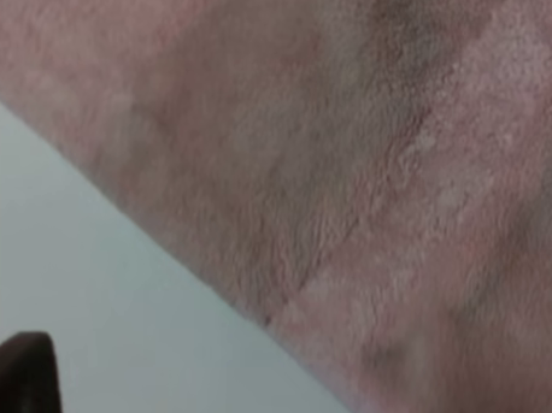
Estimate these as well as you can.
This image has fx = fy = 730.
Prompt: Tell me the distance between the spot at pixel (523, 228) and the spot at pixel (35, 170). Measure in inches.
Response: approx. 7.4 in

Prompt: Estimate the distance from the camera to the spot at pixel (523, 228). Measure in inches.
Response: approx. 9.5 in

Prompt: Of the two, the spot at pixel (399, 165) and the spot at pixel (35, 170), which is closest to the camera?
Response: the spot at pixel (399, 165)

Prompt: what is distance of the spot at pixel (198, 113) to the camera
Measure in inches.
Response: approx. 10.5 in

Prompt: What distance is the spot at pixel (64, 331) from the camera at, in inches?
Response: approx. 11.8 in

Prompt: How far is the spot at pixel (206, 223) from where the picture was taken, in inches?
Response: approx. 10.6 in

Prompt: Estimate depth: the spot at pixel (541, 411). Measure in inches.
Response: approx. 9.2 in

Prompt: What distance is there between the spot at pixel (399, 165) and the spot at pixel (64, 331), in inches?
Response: approx. 5.9 in

